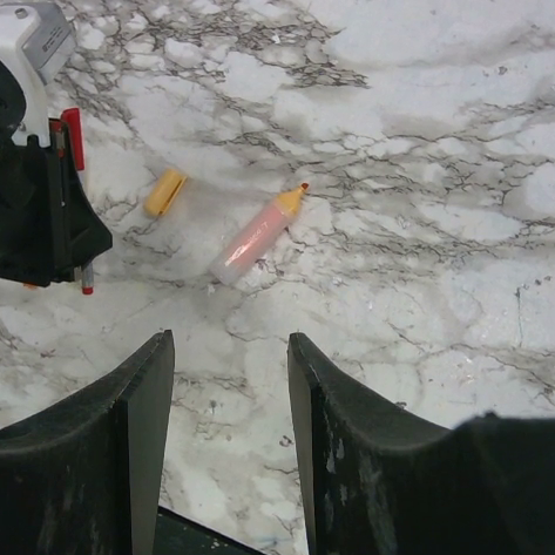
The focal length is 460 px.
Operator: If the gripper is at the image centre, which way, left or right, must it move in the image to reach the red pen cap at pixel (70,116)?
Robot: Left
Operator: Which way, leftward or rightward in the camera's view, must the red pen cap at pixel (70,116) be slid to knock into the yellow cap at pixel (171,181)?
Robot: Rightward
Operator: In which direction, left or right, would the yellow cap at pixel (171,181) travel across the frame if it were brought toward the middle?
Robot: Right
